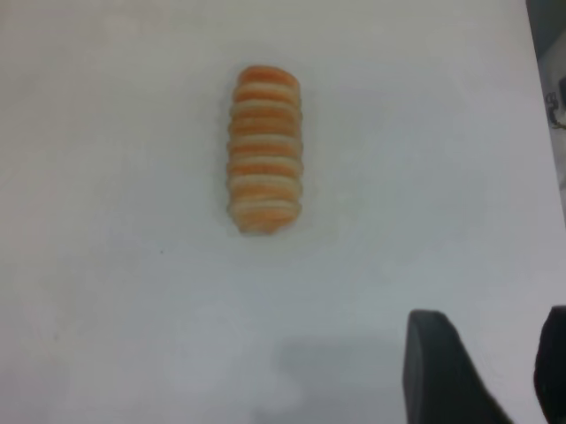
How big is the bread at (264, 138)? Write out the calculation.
True span ≈ 14.3 cm
Opposite edges: (264, 65), (264, 233)
Span in the image = 233 - 65 = 168 px
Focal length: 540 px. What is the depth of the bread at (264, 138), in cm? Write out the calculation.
Distance = focal length * true span / span in the image = 540 * 14.3 / 168 = 46.0 cm
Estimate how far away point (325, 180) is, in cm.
47.4
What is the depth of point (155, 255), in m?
0.446
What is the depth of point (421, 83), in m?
0.506
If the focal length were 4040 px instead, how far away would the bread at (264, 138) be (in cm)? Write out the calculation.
Distance = focal length * true span / span in the image = 4040 * 14.3 / 168 = 343.9 cm
